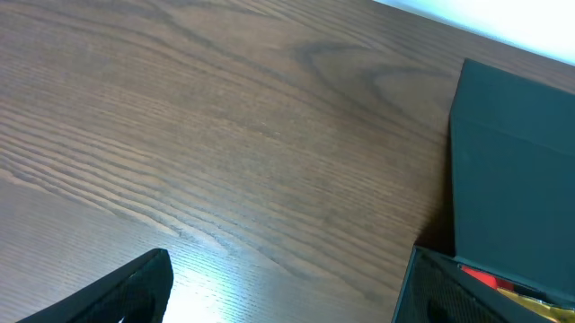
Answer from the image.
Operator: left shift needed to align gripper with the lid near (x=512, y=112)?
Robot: No
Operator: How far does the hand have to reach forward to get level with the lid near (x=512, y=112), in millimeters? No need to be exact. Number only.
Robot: 281
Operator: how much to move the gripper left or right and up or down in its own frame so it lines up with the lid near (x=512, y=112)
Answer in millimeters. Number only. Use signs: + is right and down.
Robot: [278, 31]
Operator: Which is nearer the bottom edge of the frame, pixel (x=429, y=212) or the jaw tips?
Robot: The jaw tips
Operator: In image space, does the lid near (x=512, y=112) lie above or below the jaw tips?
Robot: Above
